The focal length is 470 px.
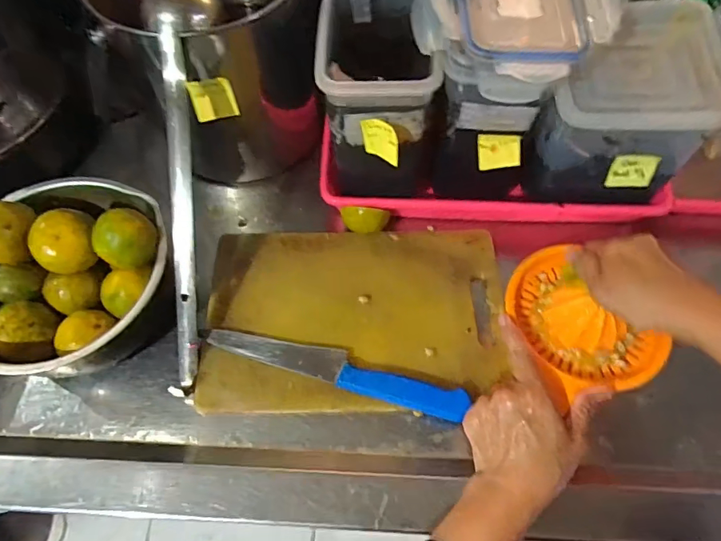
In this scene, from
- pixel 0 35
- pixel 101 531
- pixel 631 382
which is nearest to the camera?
pixel 631 382

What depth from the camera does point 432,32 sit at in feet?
1.306

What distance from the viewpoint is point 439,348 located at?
0.447 meters

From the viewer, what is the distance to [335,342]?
45.2 cm

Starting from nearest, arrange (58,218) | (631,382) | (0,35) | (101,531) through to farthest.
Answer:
(631,382) → (58,218) → (0,35) → (101,531)

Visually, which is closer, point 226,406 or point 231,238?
point 226,406

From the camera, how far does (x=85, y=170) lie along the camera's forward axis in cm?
59.3

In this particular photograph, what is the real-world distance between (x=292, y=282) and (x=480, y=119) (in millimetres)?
238

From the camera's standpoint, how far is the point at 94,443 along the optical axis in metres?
0.420

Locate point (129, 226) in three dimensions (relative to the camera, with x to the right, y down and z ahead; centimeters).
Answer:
(-20.0, -3.8, 40.8)

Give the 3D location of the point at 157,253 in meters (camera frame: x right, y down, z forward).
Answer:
(-0.185, -0.016, 0.432)

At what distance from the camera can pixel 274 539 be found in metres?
1.131

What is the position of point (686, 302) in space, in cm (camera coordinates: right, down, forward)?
(21.8, 2.2, 31.6)

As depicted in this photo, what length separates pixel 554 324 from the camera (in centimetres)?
41.4

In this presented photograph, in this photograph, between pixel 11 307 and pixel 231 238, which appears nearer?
pixel 11 307

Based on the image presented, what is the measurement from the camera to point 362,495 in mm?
383

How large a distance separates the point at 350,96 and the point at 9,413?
42.7 centimetres

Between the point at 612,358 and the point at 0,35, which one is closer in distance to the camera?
the point at 612,358

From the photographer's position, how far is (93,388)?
0.448 meters

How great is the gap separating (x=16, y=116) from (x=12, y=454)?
0.353m

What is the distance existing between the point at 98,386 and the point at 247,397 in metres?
0.146

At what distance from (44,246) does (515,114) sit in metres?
0.433

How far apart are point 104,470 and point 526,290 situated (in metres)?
0.405
